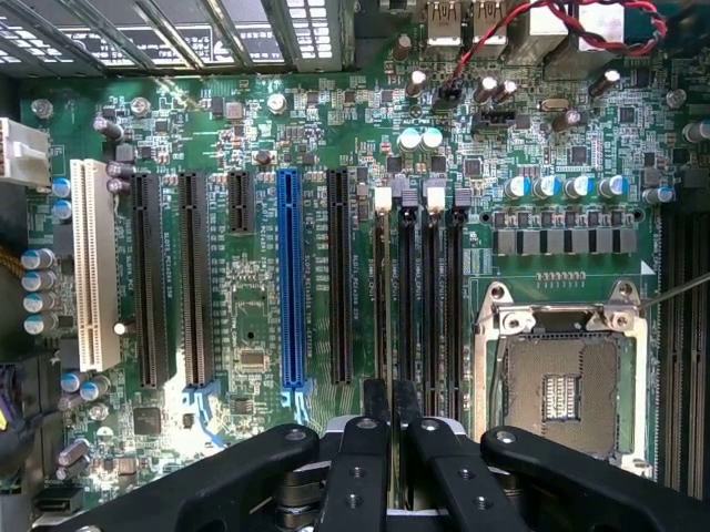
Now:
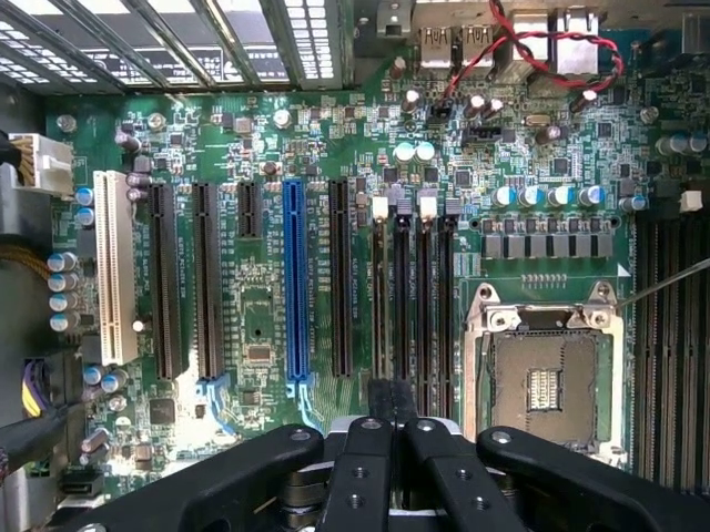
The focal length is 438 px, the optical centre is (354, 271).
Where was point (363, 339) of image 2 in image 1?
[364, 343]
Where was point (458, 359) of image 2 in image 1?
[468, 364]
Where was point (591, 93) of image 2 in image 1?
[614, 74]
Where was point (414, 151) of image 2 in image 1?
[420, 138]
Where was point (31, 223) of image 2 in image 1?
[5, 217]
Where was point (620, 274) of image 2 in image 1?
[644, 272]
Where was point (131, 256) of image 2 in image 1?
[113, 253]
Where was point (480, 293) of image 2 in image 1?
[492, 292]
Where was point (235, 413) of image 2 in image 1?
[226, 423]
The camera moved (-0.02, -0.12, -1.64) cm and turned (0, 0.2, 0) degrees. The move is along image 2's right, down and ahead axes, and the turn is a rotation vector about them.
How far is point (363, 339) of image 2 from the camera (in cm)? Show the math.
Match in image 1: (364, 343)
Lens distortion: small
Corrected for the turn = (364, 343) rotated by (0, -0.2, 0) degrees = (362, 343)
Parallax in y = 343 - 339 = 4 px, too small to triangulate
Depth ~ 20.9 cm
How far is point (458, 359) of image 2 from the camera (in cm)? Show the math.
Match in image 1: (468, 364)
Lens distortion: small
Corrected for the turn = (468, 364) rotated by (0, -0.2, 0) degrees = (466, 364)
Parallax in x = 466 - 458 = 8 px, too small to triangulate
Depth ~ 20.8 cm
